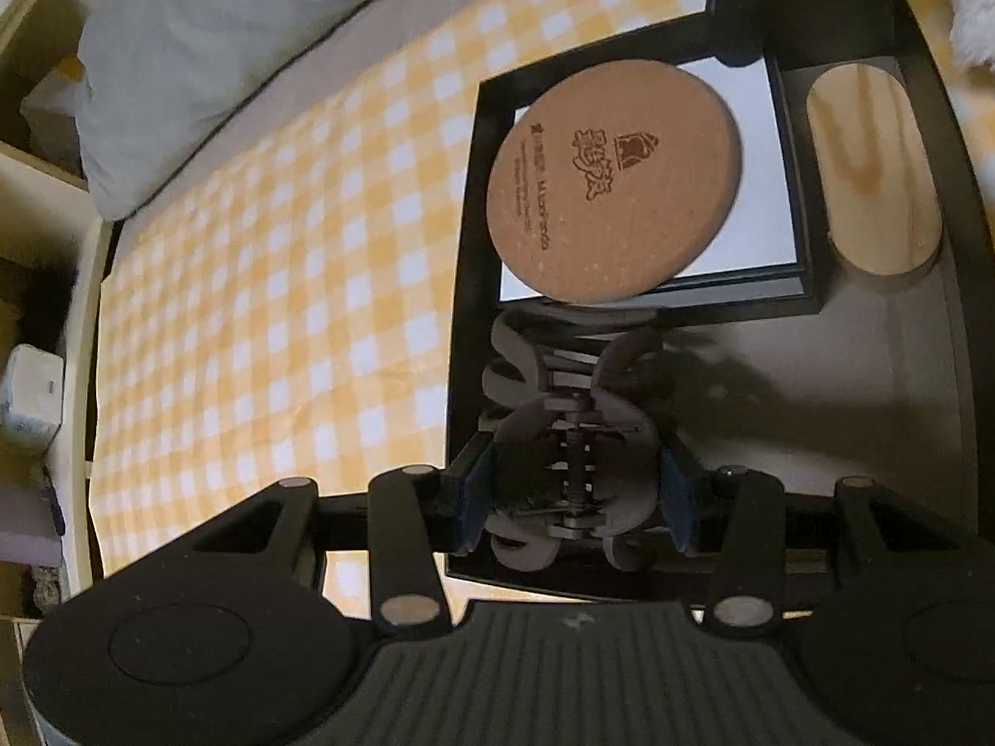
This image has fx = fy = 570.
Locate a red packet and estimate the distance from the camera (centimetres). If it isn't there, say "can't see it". can't see it
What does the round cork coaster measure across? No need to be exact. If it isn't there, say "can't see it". Roughly 10 cm.
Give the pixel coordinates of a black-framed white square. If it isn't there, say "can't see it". x=768, y=185
